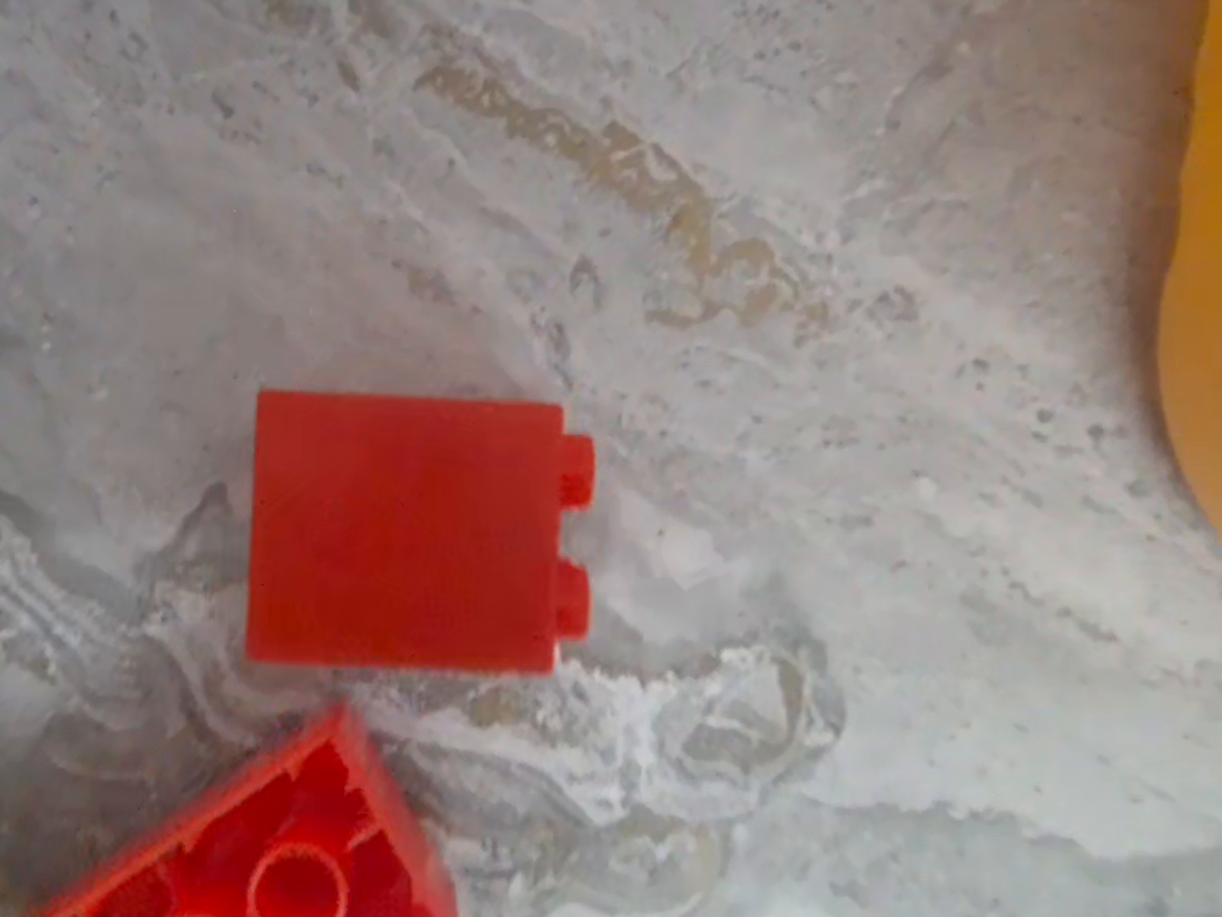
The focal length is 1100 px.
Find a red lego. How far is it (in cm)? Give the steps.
Position in the image: (404, 566)
Opposite edges: (252, 526), (557, 540)
Span in the image = √((557 − 252)² + (540 − 526)²) = 305 px
True span ≈ 3.8 cm
Distance from the camera = focal length × true span / span in the image = 1100 × 3.8 / 305 = 13.7 cm
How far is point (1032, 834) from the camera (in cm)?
16.7
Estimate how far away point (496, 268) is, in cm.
16.8
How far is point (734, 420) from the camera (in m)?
0.168
